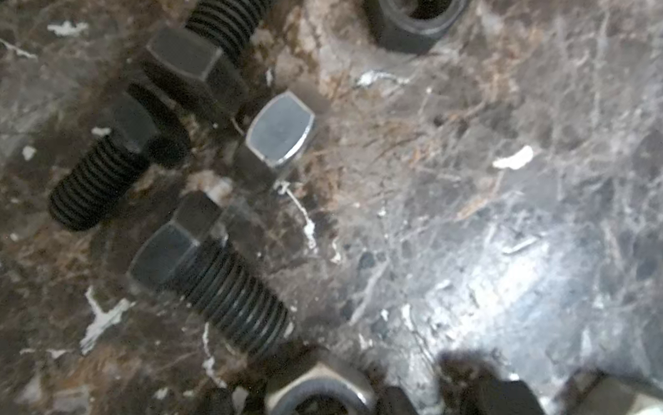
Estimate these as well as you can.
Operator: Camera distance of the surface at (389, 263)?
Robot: 104 millimetres
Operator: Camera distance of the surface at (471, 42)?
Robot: 105 millimetres
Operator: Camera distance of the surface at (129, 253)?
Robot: 99 millimetres
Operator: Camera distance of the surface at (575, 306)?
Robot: 108 millimetres
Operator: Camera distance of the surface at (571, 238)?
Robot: 108 millimetres
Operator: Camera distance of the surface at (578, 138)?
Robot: 107 millimetres
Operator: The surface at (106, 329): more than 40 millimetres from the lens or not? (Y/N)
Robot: Y
